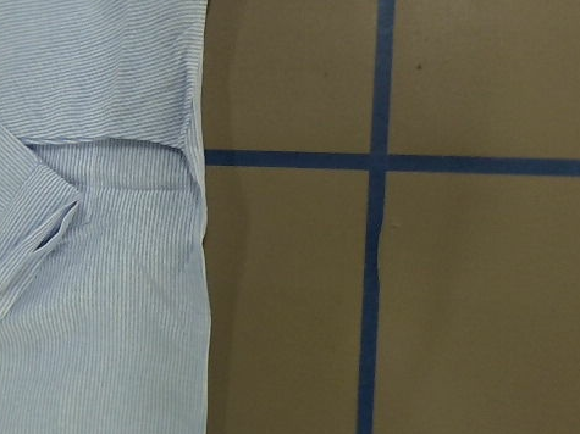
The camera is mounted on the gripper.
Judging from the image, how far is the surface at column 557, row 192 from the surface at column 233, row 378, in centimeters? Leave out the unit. 21.7
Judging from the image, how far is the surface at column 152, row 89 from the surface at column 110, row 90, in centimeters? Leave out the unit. 2.7
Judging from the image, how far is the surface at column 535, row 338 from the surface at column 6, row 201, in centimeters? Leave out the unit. 32.9
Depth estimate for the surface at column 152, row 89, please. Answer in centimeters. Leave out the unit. 34.2
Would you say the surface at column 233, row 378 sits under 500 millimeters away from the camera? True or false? True.
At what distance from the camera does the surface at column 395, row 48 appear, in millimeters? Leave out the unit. 342
